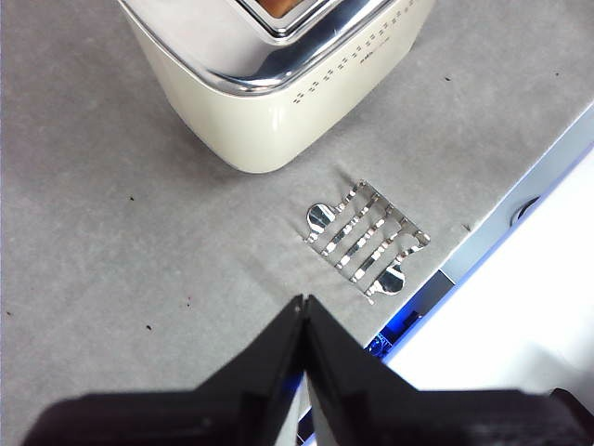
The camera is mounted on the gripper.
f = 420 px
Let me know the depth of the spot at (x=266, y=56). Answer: Estimated at 0.245 m.
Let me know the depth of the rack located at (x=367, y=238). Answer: Estimated at 0.414 m.
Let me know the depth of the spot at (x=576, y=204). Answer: Estimated at 0.436 m.
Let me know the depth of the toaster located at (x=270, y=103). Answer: Estimated at 0.263 m.
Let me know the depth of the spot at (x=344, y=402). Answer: Estimated at 0.070 m.
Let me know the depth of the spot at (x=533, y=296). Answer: Estimated at 0.413 m.
